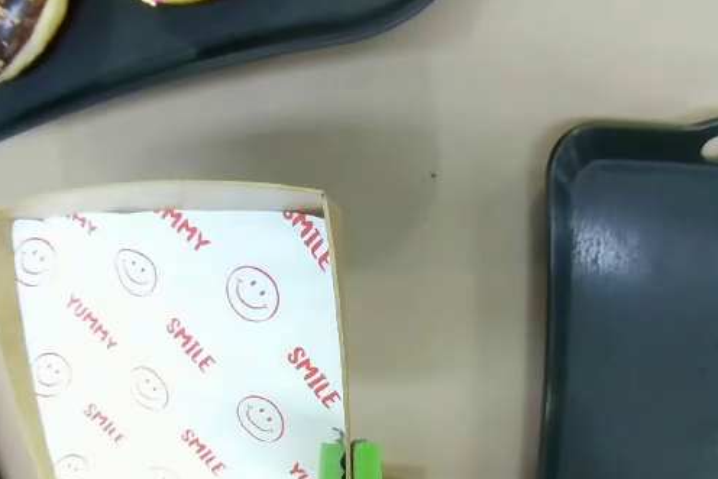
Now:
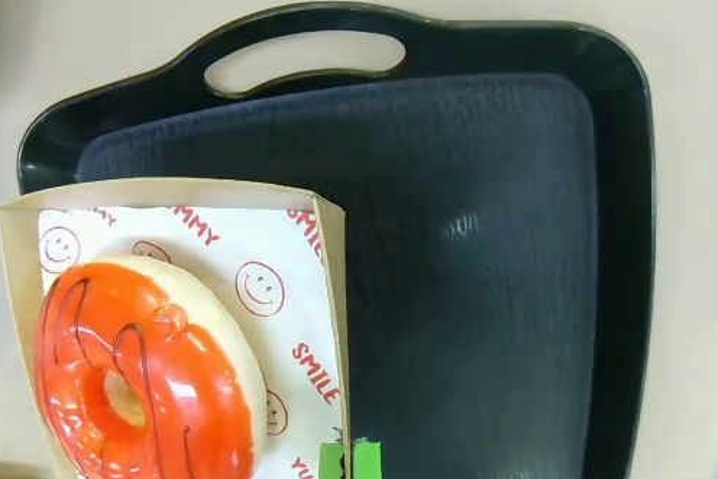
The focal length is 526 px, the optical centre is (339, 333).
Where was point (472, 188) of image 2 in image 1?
out of view
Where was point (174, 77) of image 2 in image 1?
[691, 136]
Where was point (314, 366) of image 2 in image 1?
moved
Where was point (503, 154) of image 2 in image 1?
out of view
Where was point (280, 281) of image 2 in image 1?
moved
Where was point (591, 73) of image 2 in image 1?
out of view
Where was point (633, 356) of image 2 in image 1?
out of view
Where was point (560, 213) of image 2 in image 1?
out of view
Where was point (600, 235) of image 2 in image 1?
out of view
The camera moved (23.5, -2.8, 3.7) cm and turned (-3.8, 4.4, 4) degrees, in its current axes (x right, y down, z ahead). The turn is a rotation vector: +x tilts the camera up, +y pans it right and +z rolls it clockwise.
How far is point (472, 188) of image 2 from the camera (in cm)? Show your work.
Match in image 1: out of view, so can't triangulate
Depth by eye ≈ 22.2 cm
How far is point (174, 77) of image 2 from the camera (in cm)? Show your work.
Match in image 1: (691, 136)
Lens distortion: too large to triangulate
Depth by eye ≈ 19.6 cm
